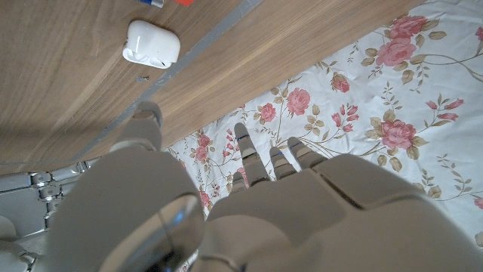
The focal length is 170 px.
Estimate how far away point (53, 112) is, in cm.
28.2
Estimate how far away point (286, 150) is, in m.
0.466
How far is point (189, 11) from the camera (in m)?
0.199
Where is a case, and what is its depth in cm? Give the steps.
Position in the image: (151, 44)
Opposite edges: (148, 65), (156, 26)
Span in pixels = sqrt((156 - 148)^2 + (65 - 26)^2) = 40 px
Actual span ≈ 4.7 cm
Distance from the camera = focal length * actual span / span in pixels = 170 * 4.7 / 40 = 20.0 cm
